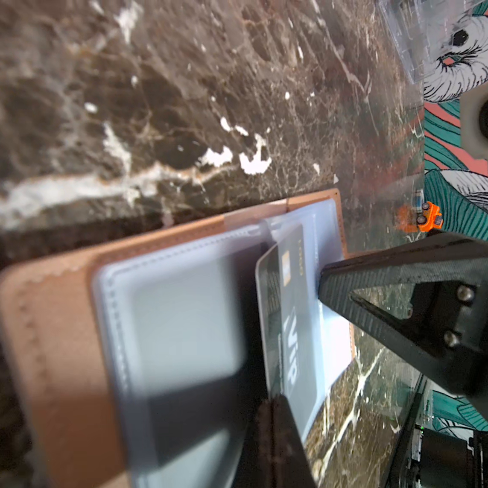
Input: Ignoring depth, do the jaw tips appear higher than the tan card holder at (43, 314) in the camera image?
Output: no
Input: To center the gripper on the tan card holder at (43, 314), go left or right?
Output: left
